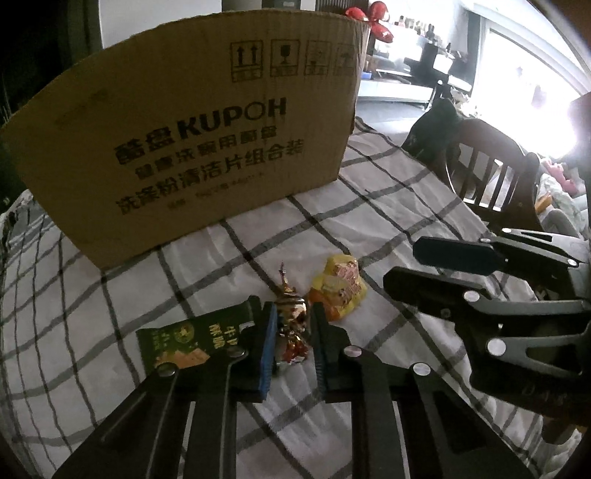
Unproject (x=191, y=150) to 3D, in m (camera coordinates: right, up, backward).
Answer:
(-0.059, 0.052, -0.115)

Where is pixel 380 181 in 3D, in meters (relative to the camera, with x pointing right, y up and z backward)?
(0.088, 0.061, -0.222)

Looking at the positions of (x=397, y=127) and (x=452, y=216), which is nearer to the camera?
(x=452, y=216)

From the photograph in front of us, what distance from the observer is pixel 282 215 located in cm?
18.5

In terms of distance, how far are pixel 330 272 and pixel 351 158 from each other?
0.520ft

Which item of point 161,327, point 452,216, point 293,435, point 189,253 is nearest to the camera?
point 293,435

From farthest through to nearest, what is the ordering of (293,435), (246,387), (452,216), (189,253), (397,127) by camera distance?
1. (397,127)
2. (452,216)
3. (189,253)
4. (293,435)
5. (246,387)

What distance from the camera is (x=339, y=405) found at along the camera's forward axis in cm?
10.5

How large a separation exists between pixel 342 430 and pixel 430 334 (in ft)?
0.292

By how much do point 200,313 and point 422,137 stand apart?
409mm

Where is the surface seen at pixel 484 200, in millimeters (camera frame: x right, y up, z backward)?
(468, 105, -416)

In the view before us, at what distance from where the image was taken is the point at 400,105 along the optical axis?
247.8 cm

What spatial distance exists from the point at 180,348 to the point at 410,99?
3.315 metres

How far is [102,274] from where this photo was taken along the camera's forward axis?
0.462 ft

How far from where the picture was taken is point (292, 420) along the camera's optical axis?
99mm

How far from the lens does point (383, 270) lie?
0.528ft

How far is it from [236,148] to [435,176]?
9.14 inches

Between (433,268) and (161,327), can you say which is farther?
(433,268)

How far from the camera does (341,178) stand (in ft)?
0.721

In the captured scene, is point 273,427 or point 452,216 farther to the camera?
point 452,216

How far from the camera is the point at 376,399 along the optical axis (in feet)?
0.167

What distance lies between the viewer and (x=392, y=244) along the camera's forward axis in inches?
6.90

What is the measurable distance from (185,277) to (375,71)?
268.6 centimetres
